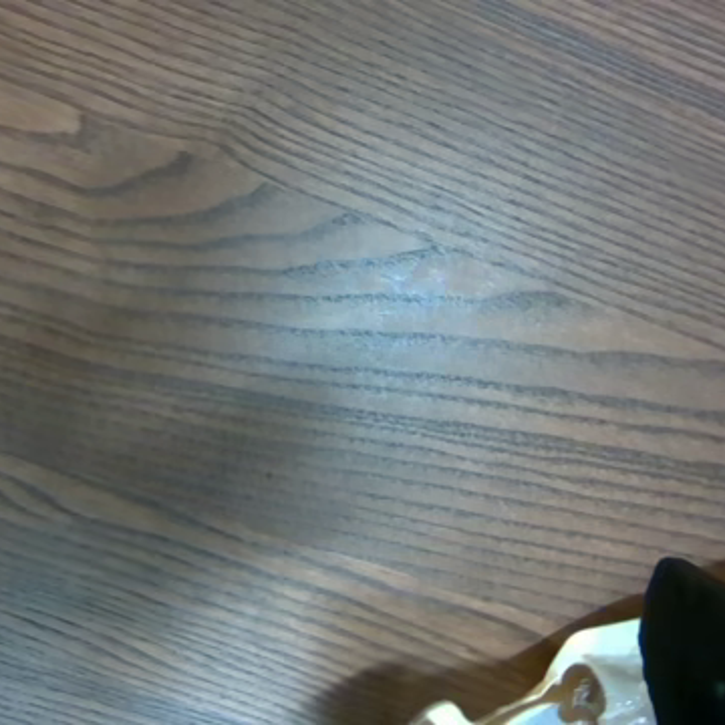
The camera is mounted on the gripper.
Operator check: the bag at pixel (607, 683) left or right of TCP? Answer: right
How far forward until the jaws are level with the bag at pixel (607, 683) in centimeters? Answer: 10.7 centimetres
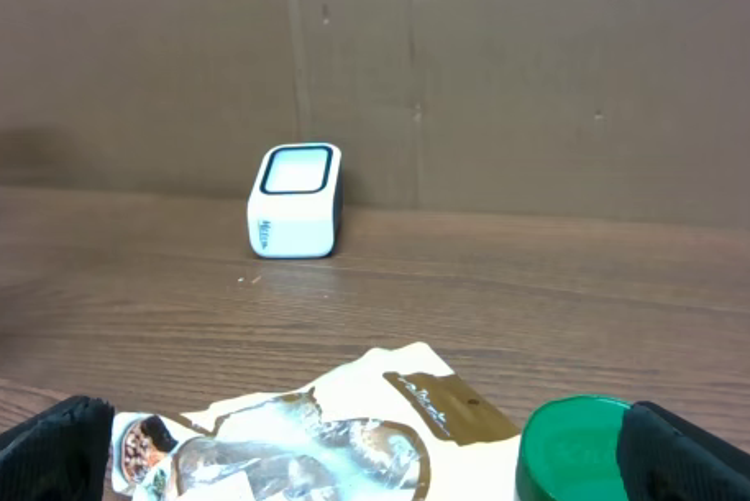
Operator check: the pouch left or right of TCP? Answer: left
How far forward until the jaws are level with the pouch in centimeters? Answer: 15.5 centimetres
